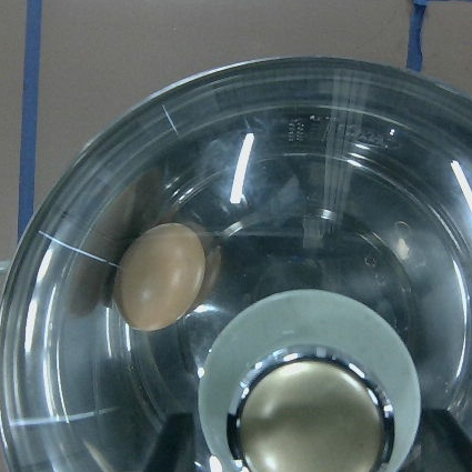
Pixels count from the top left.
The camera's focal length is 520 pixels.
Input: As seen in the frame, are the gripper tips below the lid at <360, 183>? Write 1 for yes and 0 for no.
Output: 1
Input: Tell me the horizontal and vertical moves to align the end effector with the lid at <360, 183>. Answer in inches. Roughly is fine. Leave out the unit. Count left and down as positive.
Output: -1, -3
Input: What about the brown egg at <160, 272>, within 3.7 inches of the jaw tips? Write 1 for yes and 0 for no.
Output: 0
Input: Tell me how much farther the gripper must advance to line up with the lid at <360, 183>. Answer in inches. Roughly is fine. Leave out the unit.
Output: 5
